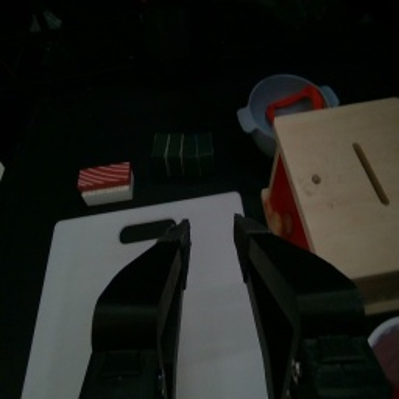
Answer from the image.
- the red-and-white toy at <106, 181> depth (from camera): 33cm
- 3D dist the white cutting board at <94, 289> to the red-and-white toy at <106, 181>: 11cm
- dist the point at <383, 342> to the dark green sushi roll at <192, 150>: 26cm
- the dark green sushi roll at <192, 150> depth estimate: 34cm
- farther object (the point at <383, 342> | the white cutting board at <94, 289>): the white cutting board at <94, 289>
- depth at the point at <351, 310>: 7cm
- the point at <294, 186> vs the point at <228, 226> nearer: the point at <294, 186>
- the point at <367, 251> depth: 19cm
